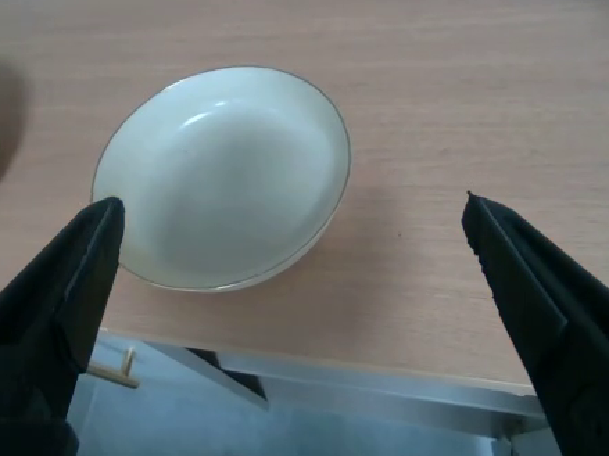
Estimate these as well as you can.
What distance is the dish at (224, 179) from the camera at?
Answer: roughly 27.2 cm
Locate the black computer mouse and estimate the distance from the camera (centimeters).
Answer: The camera can't see the black computer mouse from here.
